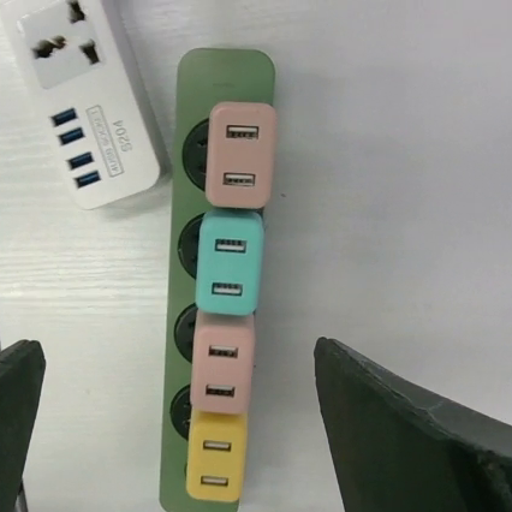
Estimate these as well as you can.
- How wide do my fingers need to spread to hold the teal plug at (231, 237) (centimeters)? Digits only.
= 2.5
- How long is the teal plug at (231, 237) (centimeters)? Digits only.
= 4.3
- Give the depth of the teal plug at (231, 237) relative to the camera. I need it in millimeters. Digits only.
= 209
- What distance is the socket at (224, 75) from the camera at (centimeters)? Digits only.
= 23.9
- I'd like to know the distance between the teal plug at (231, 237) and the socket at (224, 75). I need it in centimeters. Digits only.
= 8.4
